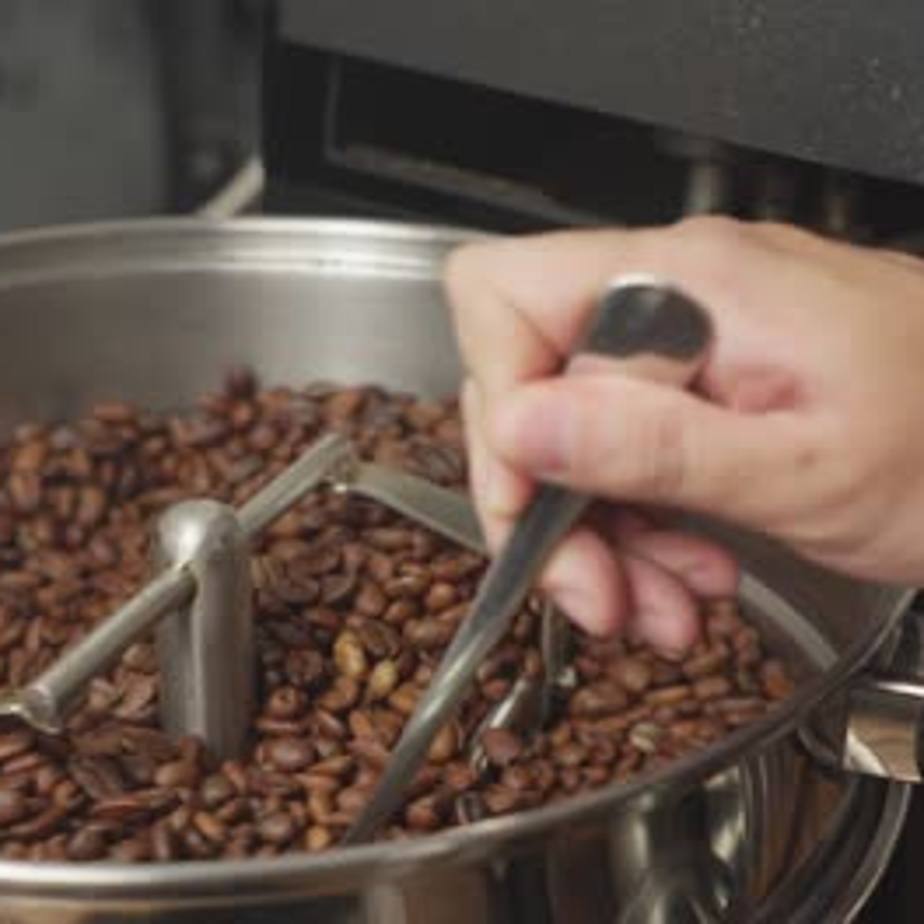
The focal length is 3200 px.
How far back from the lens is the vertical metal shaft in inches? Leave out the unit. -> 26.0
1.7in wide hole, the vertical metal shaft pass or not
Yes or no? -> yes
